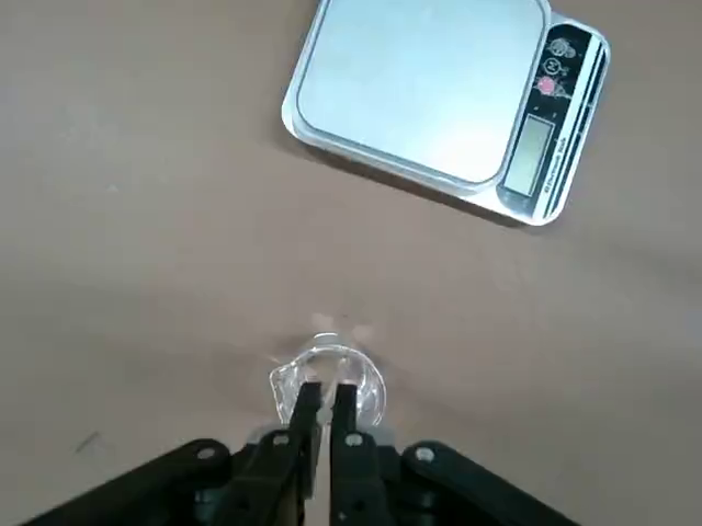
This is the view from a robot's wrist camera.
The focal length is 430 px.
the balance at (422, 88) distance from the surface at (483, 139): 51 millimetres
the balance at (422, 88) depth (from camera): 270 millimetres
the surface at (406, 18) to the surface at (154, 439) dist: 326 millimetres
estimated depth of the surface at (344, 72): 266 millimetres
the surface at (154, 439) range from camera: 289 millimetres
